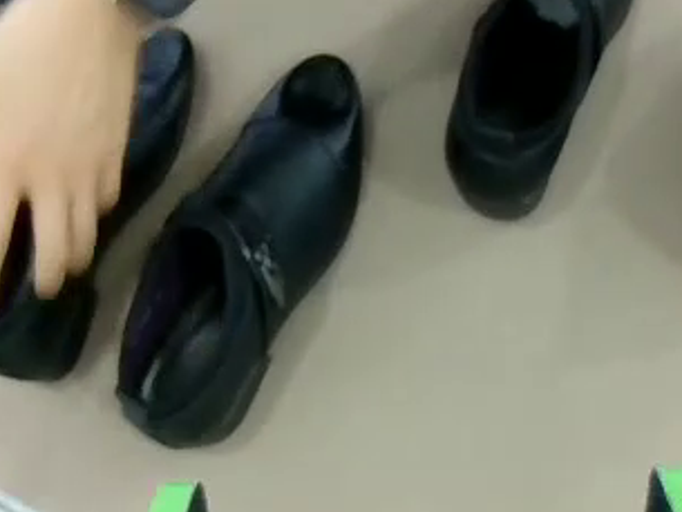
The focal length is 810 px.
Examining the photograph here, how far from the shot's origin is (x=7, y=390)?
1.850 feet

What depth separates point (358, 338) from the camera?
51.7 centimetres

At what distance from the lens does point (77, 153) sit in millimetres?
431

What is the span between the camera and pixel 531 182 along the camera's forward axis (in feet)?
1.52

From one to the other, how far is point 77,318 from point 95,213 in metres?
0.10

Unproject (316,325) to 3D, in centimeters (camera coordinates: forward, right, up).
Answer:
(52.6, -1.6, -4.5)

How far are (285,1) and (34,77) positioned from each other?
250 mm

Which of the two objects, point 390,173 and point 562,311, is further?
point 390,173

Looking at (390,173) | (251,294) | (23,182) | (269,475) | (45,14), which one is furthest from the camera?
(390,173)

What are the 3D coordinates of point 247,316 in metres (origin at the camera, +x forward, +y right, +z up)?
(0.462, -0.054, -0.034)

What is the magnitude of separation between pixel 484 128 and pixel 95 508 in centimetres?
35.8

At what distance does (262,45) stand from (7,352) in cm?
28.6

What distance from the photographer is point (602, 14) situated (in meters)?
0.48

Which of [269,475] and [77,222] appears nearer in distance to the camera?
[77,222]

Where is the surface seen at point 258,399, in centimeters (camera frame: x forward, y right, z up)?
(52.1, -5.4, -9.2)

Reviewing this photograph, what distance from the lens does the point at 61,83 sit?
0.41 meters

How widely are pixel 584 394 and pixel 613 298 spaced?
0.06 m

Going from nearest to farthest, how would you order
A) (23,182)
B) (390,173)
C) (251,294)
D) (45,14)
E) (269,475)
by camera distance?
1. (45,14)
2. (23,182)
3. (251,294)
4. (269,475)
5. (390,173)

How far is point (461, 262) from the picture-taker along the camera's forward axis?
516 millimetres

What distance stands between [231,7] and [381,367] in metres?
0.30

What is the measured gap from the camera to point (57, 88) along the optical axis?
411mm

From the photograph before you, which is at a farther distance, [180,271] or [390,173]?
[390,173]

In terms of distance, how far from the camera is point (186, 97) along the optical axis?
0.58 m
